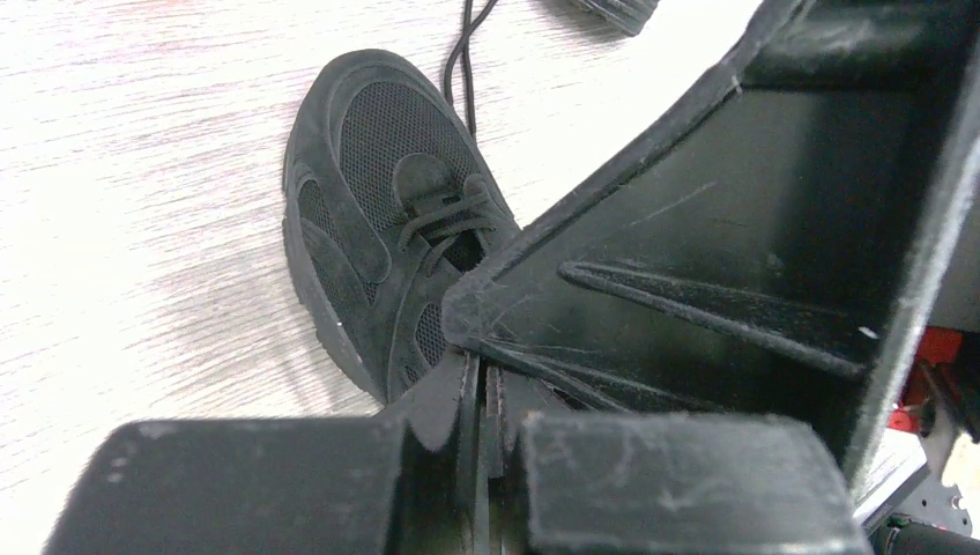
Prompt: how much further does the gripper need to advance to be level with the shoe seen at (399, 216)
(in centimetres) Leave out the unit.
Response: 7.0

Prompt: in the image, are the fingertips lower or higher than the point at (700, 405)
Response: higher

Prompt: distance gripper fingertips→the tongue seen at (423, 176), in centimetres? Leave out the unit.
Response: 9.1

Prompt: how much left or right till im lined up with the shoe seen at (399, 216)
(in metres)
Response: 0.034 left

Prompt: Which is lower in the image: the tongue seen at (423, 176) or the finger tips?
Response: the finger tips

